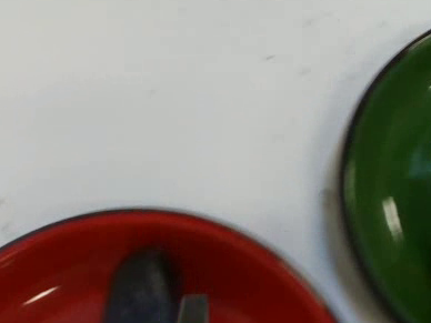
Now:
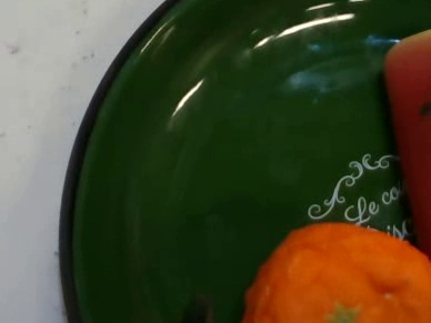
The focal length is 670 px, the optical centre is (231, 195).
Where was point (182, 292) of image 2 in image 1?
[407, 219]
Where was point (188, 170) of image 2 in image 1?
[414, 147]
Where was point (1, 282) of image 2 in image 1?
[291, 203]
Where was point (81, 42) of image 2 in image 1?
[348, 69]
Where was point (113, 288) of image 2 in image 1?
[366, 206]
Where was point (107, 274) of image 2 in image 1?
[363, 197]
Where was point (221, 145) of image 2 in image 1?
out of view
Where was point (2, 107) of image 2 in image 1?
[297, 103]
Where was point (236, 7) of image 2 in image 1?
out of view
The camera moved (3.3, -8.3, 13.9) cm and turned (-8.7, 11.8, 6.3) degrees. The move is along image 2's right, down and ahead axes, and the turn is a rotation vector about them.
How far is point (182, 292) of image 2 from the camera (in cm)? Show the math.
Match in image 1: (407, 219)
Lens distortion: small
Without the rotation = (407, 219) rotated by (8.7, -11.8, -6.3) degrees = (262, 106)
Parallax in y = 106 − 292 = -186 px
Pixels from centre = 106 − 195 = -89 px
Depth = (focal length × move down − pixels from centre × move ahead) ÷ parallax = (670 × (-8.3) − (-89) × 13.9) ÷ (-186) = (-5561 − (-1237.1)) ÷ (-186) = -4323.9 ÷ (-186) = 23.2 cm
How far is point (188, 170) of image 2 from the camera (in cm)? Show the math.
Match in image 1: (414, 147)
Lens distortion: small
Without the rotation = (414, 147) rotated by (8.7, -11.8, -6.3) degrees = (263, 34)
Parallax in y = 34 − 170 = -136 px
Pixels from centre = 34 − 195 = -161 px
Depth = (focal length × move down − pixels from centre × move ahead) ÷ parallax = (670 × (-8.3) − (-161) × 13.9) ÷ (-136) = (-5561 − (-2237.9)) ÷ (-136) = -3323.1 ÷ (-136) = 24.4 cm
